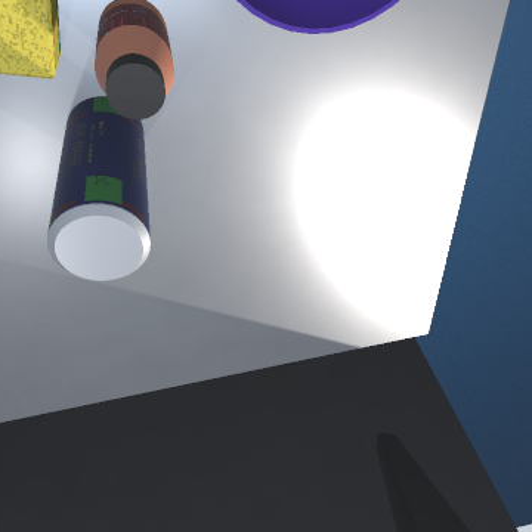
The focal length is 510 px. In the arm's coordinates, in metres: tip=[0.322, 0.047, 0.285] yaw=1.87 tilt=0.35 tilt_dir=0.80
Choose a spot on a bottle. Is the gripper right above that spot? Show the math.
Bottle: pixel (133, 58)
Where the gripper would land: (150, 96)
Error right in the image: about -0.006 m
Error up in the image: about 0.018 m
Image right, in the arm's axes = (cos(yaw), sin(yaw)) = (cos(1.87), sin(1.87)) = (-0.295, 0.956)
Image up, in the arm's axes = (-sin(yaw), cos(yaw)) = (-0.956, -0.295)
Move = error right * image right + error up * image up = -0.006 * (-0.295, 0.956) + 0.018 * (-0.956, -0.295) = (-0.015, -0.011) m
Target = tip + move = (0.322, 0.047) + (-0.015, -0.011) = (0.307, 0.036) m
Distance to move = sqrt((-0.015)^2 + (-0.011)^2) = 0.019 m
Lined up (within 0.02 m)? 0.019 < 0.02, so yes
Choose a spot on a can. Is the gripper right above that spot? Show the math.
Can: pixel (101, 195)
Where the gripper would land: (150, 96)
Error right in the image: about -0.031 m
Error up in the image: about -0.035 m
Image right, in the arm's axes = (cos(yaw), sin(yaw)) = (cos(1.87), sin(1.87)) = (-0.295, 0.956)
Image up, in the arm's axes = (-sin(yaw), cos(yaw)) = (-0.956, -0.295)
Move = error right * image right + error up * image up = -0.031 * (-0.295, 0.956) + (-0.035) * (-0.956, -0.295) = (0.043, -0.019) m
Target = tip + move = (0.322, 0.047) + (0.043, -0.019) = (0.365, 0.028) m
Distance to move = sqrt(0.043^2 + (-0.019)^2) = 0.047 m
Lined up (within 0.02 m)? 0.047 >= 0.02, so no
